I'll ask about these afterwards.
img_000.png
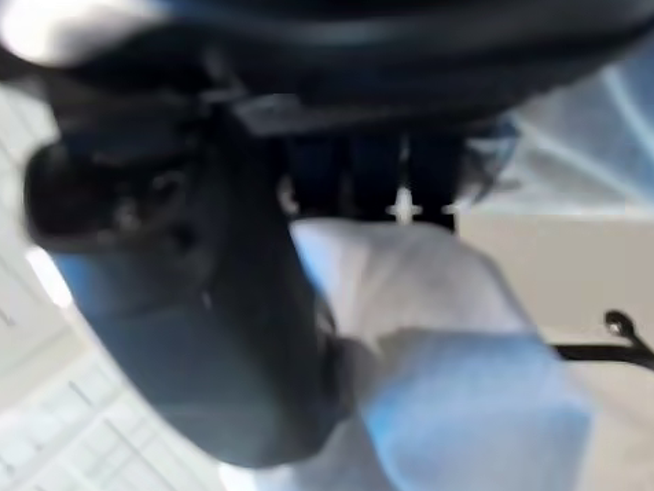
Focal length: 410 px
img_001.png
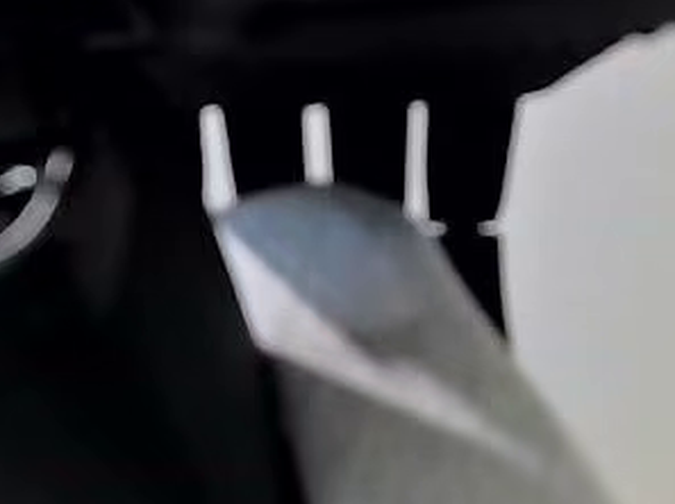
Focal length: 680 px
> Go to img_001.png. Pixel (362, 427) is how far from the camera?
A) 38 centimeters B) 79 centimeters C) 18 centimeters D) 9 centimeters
D) 9 centimeters
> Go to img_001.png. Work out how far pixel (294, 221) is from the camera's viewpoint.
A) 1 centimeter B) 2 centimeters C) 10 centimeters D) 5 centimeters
C) 10 centimeters
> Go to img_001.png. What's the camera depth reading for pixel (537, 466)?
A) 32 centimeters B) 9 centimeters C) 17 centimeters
B) 9 centimeters
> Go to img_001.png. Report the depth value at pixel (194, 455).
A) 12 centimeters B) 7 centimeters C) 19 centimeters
B) 7 centimeters
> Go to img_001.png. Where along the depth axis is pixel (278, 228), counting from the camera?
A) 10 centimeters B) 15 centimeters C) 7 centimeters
A) 10 centimeters
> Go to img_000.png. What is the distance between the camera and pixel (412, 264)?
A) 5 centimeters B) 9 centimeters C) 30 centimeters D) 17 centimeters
B) 9 centimeters
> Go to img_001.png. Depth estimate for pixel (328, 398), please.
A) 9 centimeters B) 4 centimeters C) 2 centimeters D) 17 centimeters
A) 9 centimeters
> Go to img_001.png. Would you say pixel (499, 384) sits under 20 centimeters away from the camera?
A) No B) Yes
B) Yes
